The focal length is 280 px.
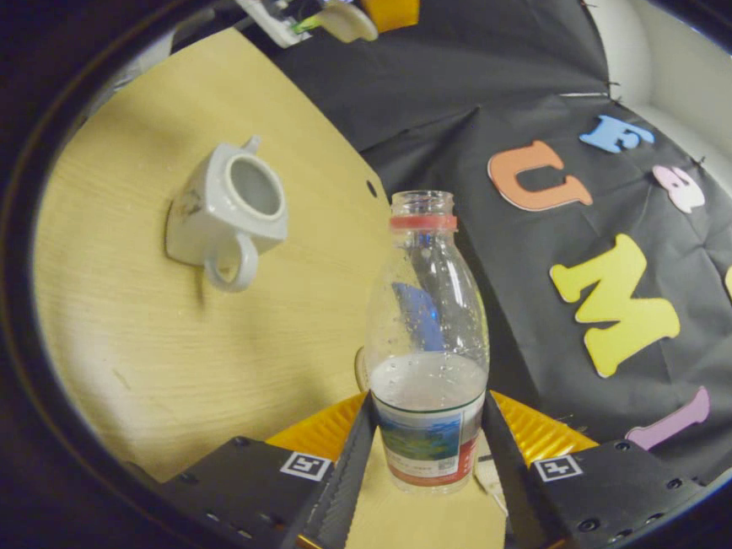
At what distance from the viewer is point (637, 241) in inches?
19.48

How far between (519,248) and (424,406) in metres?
0.717

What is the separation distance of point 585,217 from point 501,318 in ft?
1.529

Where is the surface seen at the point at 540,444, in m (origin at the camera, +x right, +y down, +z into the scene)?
(0.059, 0.074, 0.065)

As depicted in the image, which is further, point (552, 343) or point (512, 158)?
point (512, 158)

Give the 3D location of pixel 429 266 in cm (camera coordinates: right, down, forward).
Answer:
(2.5, -0.4, 10.3)

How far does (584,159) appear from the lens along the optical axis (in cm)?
67.6

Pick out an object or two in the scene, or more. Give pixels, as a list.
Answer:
- teapot lid [347,19]
- white teapot [229,207]

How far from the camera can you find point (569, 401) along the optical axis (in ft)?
1.475

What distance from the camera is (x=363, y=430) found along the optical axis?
0.334 ft

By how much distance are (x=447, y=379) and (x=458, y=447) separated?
4.9 cm

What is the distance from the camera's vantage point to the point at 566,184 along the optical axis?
676mm

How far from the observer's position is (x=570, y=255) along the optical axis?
591mm

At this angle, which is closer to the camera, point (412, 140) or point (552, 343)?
point (552, 343)

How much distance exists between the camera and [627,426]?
0.319 m

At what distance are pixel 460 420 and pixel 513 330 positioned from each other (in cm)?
60.6

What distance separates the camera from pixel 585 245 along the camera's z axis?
22.78 inches

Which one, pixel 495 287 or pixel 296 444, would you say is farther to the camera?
pixel 495 287
